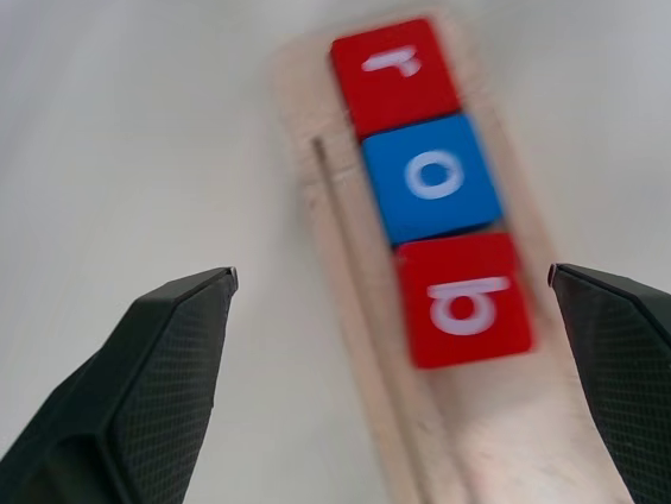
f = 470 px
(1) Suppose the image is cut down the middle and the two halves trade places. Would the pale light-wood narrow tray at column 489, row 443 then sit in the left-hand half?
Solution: Yes.
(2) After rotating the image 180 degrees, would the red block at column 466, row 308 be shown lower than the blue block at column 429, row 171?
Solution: No.
